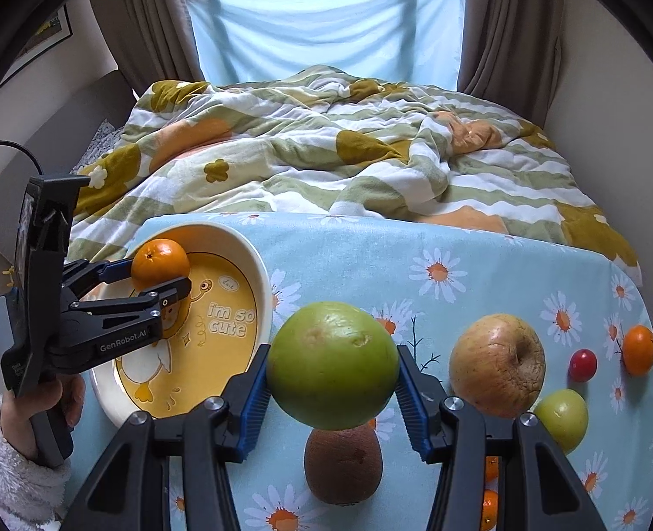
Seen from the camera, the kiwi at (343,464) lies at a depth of 120 mm.
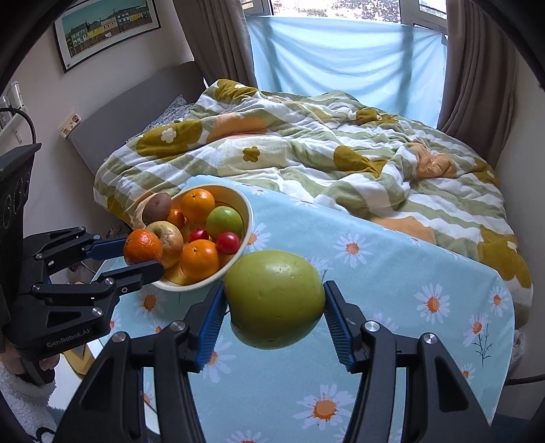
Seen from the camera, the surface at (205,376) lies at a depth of 203 mm.
